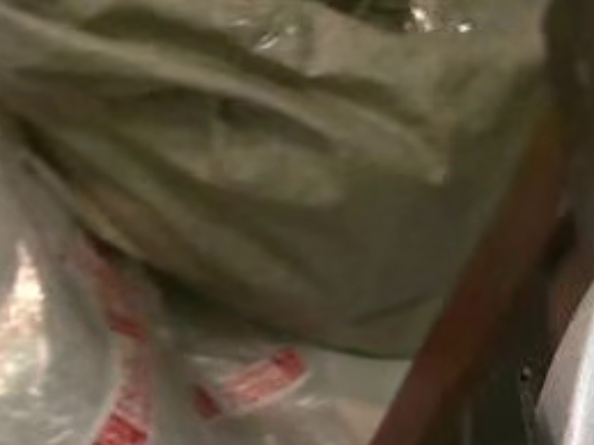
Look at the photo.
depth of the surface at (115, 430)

about 54.5cm

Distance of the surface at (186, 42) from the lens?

about 55.3cm

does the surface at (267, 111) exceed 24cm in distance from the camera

yes

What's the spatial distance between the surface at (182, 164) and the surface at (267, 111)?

about 6.2cm

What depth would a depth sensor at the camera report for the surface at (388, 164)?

about 57.2cm

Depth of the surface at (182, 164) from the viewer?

about 57.7cm

